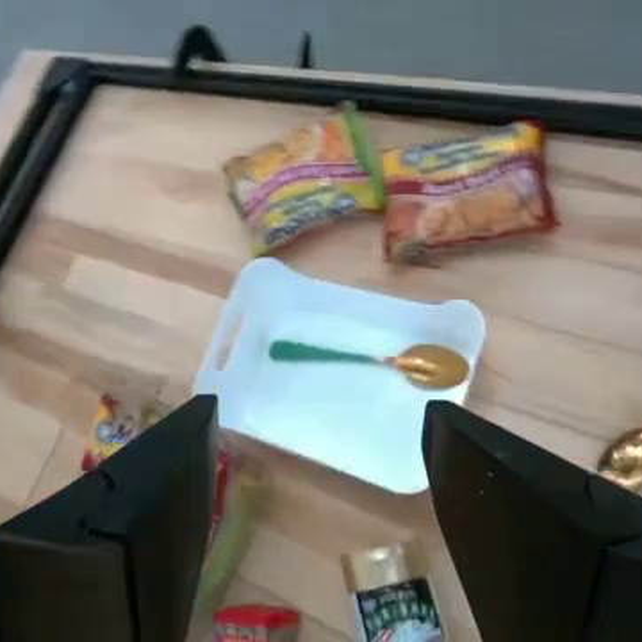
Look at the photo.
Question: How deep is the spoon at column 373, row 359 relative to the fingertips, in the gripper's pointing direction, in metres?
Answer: Around 0.349 metres forward.

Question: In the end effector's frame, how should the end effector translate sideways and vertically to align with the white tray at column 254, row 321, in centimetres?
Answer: In gripper coordinates, pointing the fingers straight at the white tray at column 254, row 321 calls for a shift of 2.5 centimetres left and 11.9 centimetres down.

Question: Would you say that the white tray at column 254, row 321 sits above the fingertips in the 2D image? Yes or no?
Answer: Yes.

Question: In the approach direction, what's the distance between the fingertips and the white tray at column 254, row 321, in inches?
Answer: I'd say 14.7 inches.

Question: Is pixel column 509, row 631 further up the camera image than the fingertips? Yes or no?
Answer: No.

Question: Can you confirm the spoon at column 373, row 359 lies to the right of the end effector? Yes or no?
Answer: yes

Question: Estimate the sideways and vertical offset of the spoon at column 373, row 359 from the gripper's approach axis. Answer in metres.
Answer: The in-plane displacement from the gripper axis to the spoon at column 373, row 359 amounts to 0.075 metres right and 0.143 metres down.

